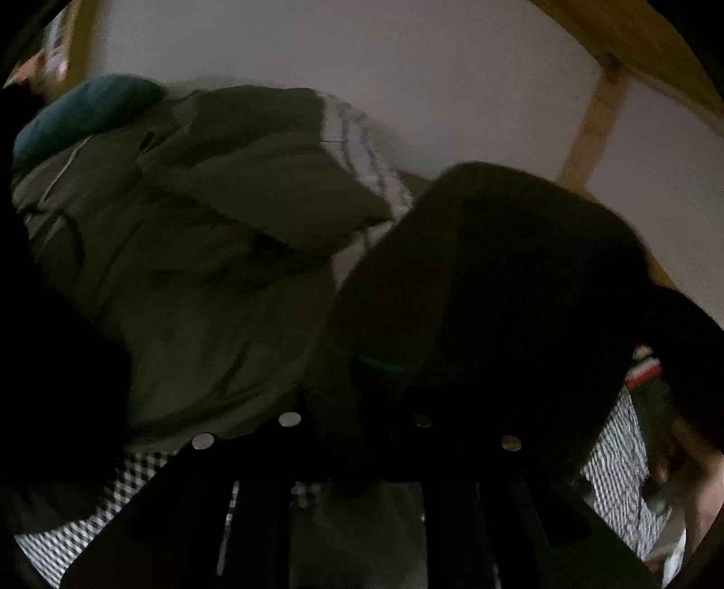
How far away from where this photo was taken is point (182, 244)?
0.257 m

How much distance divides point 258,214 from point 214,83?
596mm

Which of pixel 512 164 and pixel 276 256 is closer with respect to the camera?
pixel 276 256

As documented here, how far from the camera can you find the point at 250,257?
27.5cm

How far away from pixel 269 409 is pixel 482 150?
98.6cm

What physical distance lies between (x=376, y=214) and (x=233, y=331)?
0.257 m

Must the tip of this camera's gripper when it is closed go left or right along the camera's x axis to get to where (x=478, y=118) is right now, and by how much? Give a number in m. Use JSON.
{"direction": "right", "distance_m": 0.395}

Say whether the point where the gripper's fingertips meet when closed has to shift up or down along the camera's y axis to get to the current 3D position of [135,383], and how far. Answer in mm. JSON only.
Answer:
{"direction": "down", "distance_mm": 38}

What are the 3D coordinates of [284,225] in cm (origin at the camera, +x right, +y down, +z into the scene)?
(-8.5, -8.9, 30.4)

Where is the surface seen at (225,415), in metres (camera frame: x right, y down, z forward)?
(-0.121, 0.101, 0.217)

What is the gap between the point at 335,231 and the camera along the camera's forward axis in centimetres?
33.1

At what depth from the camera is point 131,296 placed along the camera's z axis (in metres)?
0.212

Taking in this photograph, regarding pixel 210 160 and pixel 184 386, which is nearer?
pixel 184 386

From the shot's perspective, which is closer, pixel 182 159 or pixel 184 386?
pixel 184 386

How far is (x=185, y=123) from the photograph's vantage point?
0.343m

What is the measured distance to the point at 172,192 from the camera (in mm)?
286

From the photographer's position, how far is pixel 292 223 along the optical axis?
0.311 m

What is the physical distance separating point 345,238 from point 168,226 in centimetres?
21.9

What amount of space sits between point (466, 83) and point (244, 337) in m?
0.904

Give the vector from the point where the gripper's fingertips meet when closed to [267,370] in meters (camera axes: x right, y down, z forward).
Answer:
(-0.080, 0.024, 0.100)

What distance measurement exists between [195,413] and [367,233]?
0.951 feet

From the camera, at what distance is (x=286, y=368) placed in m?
0.236

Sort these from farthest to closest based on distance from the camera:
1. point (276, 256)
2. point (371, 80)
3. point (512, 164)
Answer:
point (512, 164) → point (371, 80) → point (276, 256)

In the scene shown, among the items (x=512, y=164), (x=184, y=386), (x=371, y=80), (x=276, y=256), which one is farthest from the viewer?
(x=512, y=164)

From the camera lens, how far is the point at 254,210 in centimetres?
30.2

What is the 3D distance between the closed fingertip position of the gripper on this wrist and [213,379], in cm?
15.5

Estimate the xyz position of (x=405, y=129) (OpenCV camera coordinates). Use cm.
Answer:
(14.3, -53.1, 72.5)
